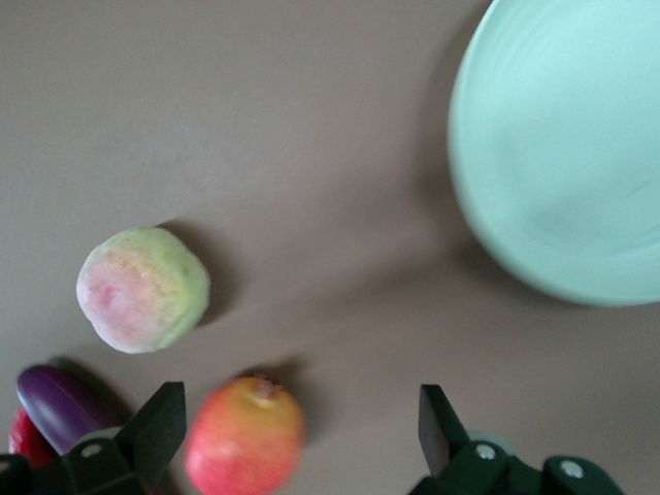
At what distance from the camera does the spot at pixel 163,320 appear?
I'd estimate 23.4 cm.
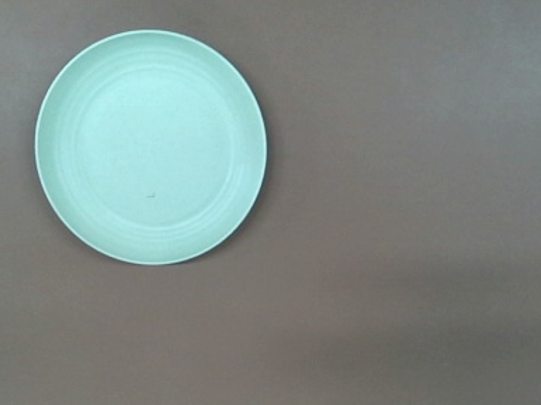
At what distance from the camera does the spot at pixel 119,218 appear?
I'd estimate 55.3 cm.
